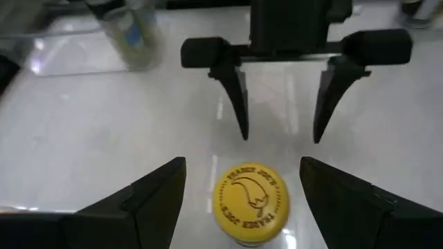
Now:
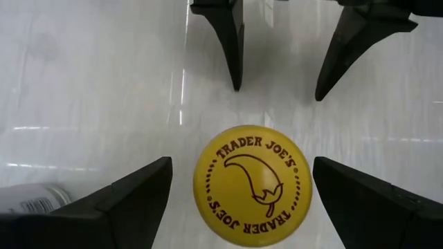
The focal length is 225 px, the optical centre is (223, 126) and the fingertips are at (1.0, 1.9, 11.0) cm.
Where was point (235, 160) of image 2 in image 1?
[238, 180]
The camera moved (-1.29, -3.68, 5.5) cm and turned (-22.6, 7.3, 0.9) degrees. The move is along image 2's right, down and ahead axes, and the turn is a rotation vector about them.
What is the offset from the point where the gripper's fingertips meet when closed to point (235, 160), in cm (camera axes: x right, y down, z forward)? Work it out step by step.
Same point in image 1: (238, 180)
Lens distortion: small
With the camera's turn undone = (238, 180) rotated by (22.6, -7.3, -0.9) degrees = (209, 90)
Shift in y = 90 − 160 = -70 px
Pixels from centre = 90 − 126 = -36 px
Depth = (focal length × move down − pixels from centre × move ahead) ÷ shift = (225 × (-3.68) − (-36) × 5.5) ÷ (-70) = (-828 − (-198)) ÷ (-70) = -630 ÷ (-70) = 9.0 cm
Right of the camera = (x − centre x) × depth ÷ focal length = (235 − 223) × 9.0 ÷ 225 = 0.5 cm
Down from the camera = (y − centre y) × depth ÷ focal length = (160 − 126) × 9.0 ÷ 225 = 1.4 cm
From the fingertips = (right, down, depth) − fingertips = (0.5, 1.4, 9.0) − (1.0, 1.9, 11.0) = (-0.5, -0.5, -2.0) cm
Would closing now pinch that exact spot? maybe
